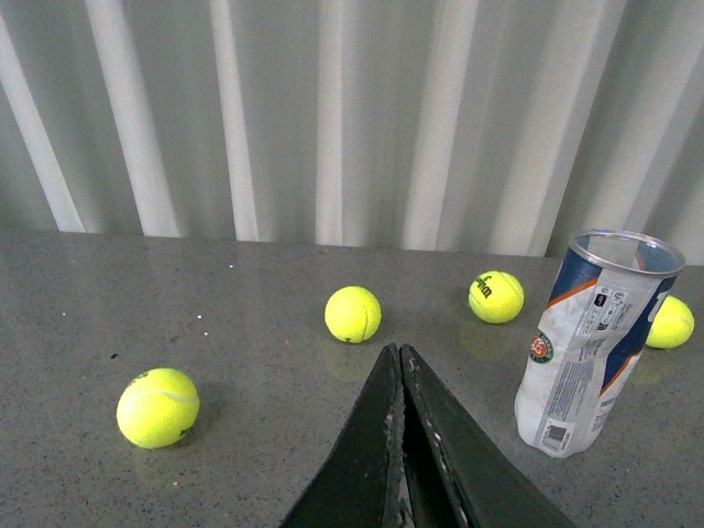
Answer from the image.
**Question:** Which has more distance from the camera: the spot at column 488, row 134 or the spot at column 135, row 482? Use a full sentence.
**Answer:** Checking the spot at column 135, row 482 against the spot at column 488, row 134, the farther from the camera turns out to be the spot at column 488, row 134.

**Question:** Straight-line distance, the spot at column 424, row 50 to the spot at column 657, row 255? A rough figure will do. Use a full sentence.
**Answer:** The real-world distance between the spot at column 424, row 50 and the spot at column 657, row 255 is approximately 415 mm.

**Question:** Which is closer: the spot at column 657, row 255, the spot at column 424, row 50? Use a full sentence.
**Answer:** Of the spot at column 657, row 255 and the spot at column 424, row 50, the lower depth value goes to the spot at column 657, row 255.

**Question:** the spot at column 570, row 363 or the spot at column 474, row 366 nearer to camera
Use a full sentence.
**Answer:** Between the spot at column 570, row 363 and the spot at column 474, row 366, the one closer to the camera is the spot at column 570, row 363.

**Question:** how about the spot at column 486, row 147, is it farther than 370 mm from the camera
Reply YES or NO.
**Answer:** YES

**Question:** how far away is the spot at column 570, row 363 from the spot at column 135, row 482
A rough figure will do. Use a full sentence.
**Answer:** The distance from the spot at column 135, row 482 to the spot at column 570, row 363 is 366 mm.

